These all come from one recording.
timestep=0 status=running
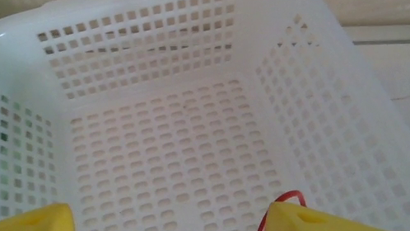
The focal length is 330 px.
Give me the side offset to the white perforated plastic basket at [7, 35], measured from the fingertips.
left: 12 cm

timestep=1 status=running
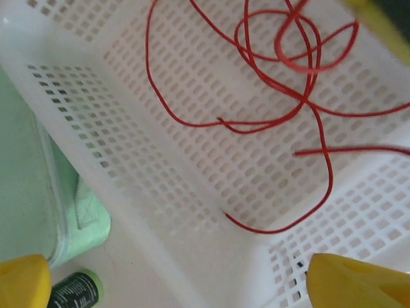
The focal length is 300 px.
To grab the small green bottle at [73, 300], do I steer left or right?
left

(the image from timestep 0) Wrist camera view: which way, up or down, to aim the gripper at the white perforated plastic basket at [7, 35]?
up

